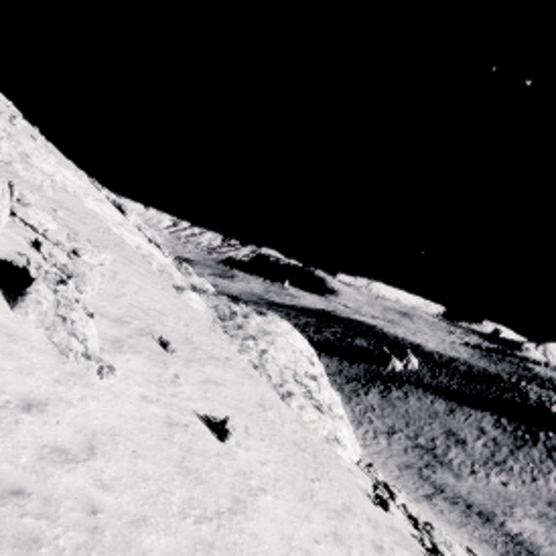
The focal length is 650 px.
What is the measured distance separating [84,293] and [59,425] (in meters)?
6.59

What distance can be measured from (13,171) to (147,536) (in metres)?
17.1

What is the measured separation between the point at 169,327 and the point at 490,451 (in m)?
63.3

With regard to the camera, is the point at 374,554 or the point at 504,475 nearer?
the point at 374,554

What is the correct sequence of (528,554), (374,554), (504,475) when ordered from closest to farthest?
(374,554) → (528,554) → (504,475)

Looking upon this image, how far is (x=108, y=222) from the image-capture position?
2761 cm

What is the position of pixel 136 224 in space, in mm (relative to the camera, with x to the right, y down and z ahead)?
(-7596, -2986, 34475)

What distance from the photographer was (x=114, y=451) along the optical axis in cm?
1049

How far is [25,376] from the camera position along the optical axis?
1052cm

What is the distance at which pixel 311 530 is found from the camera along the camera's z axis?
44.2 feet

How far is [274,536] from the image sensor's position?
11936 millimetres

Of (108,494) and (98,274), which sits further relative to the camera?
(98,274)

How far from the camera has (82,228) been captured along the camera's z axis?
22.7 meters

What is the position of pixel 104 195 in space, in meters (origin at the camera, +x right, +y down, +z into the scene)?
(-8.98, -4.33, 33.01)

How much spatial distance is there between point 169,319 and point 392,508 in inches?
344

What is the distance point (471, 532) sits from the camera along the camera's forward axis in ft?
163

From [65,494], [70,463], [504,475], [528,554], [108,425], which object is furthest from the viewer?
[504,475]

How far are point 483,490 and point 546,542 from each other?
9.21 metres

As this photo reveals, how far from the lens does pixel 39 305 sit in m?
12.6

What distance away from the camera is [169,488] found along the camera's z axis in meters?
10.7

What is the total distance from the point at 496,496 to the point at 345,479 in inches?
1913

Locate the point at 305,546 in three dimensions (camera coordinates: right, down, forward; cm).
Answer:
(48, 490, 1251)

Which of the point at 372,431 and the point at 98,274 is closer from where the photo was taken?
the point at 98,274
